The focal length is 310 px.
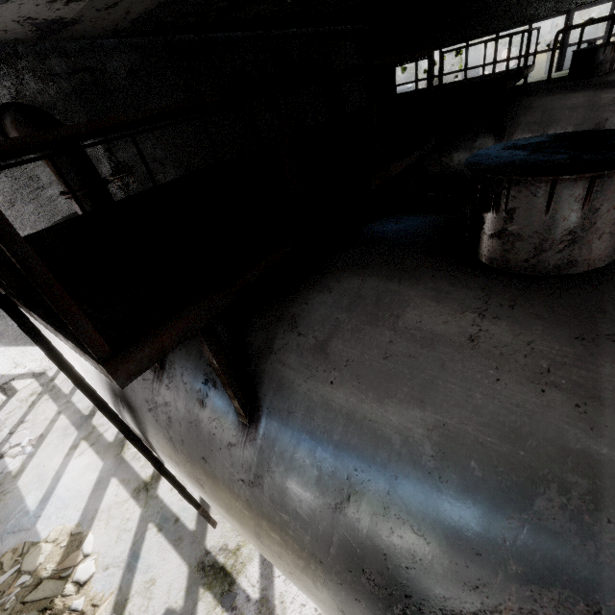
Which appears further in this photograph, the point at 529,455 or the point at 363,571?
the point at 363,571

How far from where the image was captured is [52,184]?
7832mm

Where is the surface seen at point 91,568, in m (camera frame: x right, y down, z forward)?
(-2.99, 3.61, 4.26)

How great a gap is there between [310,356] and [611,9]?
20.5m

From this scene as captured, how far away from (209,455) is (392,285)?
176cm

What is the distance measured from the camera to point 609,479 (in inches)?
41.0

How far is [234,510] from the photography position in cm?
222

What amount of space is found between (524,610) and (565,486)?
1.55 feet

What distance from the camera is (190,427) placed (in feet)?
7.73

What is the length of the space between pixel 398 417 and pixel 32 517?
6.84 m

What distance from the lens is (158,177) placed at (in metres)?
9.82

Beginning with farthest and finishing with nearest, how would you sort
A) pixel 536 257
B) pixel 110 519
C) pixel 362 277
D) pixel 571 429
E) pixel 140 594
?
pixel 110 519 → pixel 140 594 → pixel 362 277 → pixel 536 257 → pixel 571 429

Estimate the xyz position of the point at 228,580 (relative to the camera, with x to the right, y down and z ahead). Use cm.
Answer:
(-99, 340, 383)

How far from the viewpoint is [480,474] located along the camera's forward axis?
1.23 meters

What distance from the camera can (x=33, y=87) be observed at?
722 cm

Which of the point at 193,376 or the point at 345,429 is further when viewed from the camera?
the point at 193,376

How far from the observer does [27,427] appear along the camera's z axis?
6879 mm

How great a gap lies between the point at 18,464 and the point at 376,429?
7.94 m

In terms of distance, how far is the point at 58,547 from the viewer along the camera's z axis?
459 cm

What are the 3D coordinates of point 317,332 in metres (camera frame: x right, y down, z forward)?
(0.06, 0.15, 1.84)

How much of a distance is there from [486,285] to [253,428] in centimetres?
157

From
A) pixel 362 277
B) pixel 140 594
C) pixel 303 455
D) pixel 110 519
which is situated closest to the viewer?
pixel 303 455

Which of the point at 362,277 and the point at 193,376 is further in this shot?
the point at 193,376
